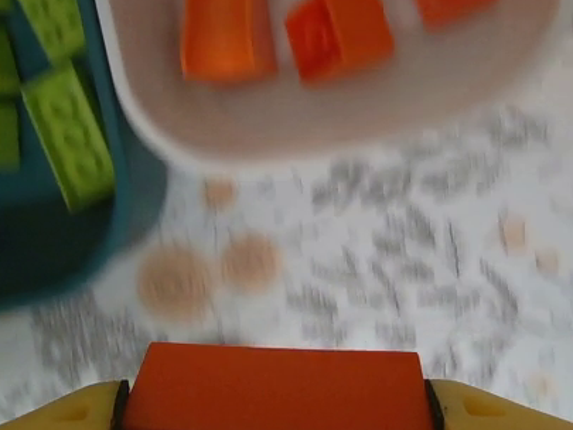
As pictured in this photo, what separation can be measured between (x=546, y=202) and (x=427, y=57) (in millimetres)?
80

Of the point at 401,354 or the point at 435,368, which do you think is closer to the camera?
the point at 401,354

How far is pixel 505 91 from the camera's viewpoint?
0.18 meters

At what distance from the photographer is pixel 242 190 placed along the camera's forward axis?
266mm

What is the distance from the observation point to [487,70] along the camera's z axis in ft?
0.73

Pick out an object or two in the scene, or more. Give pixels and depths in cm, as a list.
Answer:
- white tub (378,115): 24.3 cm
- oblong orange brick (279,410): 8.4 cm

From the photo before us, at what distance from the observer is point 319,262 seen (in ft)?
0.85

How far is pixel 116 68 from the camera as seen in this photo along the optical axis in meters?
0.20

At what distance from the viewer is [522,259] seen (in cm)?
24.1

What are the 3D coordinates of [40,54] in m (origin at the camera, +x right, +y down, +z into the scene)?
(-0.127, -0.083, 0.278)

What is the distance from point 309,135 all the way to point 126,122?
0.08m

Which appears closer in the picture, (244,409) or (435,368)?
(244,409)

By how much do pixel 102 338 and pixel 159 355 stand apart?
0.21 meters

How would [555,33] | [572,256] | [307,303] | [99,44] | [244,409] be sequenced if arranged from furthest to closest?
1. [307,303]
2. [572,256]
3. [99,44]
4. [555,33]
5. [244,409]

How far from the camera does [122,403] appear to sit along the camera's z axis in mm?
83

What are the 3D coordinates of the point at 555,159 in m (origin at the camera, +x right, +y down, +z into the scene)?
(0.113, -0.024, 0.235)

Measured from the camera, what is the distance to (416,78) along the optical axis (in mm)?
239

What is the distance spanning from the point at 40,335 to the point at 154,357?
9.27 inches
